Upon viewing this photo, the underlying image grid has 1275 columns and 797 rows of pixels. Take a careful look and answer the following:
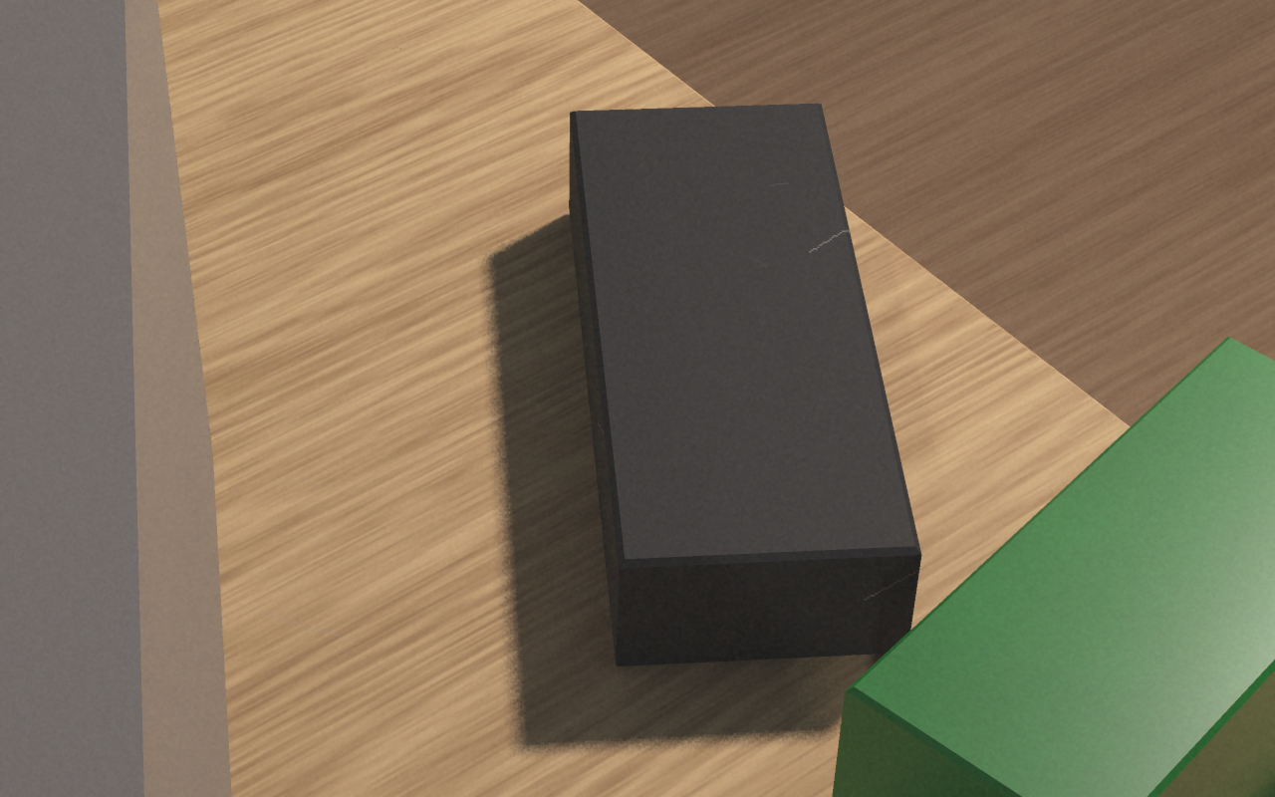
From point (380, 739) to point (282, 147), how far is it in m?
0.122

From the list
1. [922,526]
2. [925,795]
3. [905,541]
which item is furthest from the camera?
[922,526]

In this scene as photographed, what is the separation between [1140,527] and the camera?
306mm

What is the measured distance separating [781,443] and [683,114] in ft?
0.234

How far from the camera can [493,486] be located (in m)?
0.362

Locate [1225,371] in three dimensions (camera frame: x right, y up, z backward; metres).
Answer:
(0.073, 0.003, -0.326)

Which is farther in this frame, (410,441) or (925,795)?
(410,441)

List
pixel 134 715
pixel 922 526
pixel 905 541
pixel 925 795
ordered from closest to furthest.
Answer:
pixel 134 715, pixel 925 795, pixel 905 541, pixel 922 526

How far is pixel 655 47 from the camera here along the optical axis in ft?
6.131

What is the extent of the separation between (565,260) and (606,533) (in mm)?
64

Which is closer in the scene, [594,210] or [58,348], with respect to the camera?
[58,348]

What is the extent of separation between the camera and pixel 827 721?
333 mm

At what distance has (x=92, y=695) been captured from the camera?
0.586ft

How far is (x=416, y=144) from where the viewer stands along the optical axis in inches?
16.43

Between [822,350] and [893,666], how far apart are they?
0.243 ft

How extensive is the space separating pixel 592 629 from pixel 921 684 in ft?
0.220

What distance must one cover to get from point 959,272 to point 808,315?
135.3cm

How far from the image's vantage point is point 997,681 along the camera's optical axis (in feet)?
0.946

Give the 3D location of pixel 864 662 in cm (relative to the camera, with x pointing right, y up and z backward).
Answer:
(3.0, -3.4, -34.1)

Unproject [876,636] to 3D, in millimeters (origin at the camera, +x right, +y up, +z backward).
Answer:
(31, -31, -338)

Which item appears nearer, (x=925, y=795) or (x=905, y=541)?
(x=925, y=795)

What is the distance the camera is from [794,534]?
0.329 m

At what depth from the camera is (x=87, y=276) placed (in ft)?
0.689
